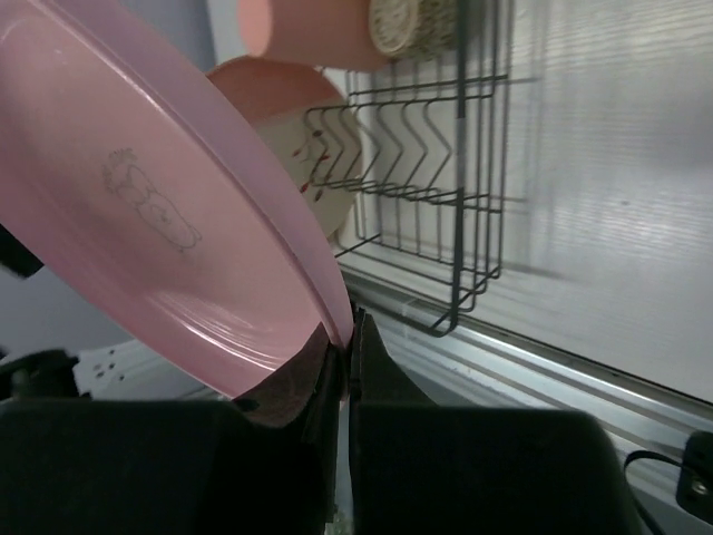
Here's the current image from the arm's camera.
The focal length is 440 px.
the point at [291, 210] vs the point at [615, 68] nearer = point at [291, 210]
the point at [657, 81] or the point at [550, 283] farther away = point at [550, 283]
the point at [618, 44] vs the point at [41, 312] nearer camera = point at [618, 44]
sensor-to-point at [109, 378] distance (m) = 0.519
the point at [657, 81] to the point at [291, 210] straight line (m) = 0.295
distance the point at [41, 312] to the point at [109, 378] (m) = 0.310
range the point at [615, 68] to the point at [618, 44] (m) = 0.015
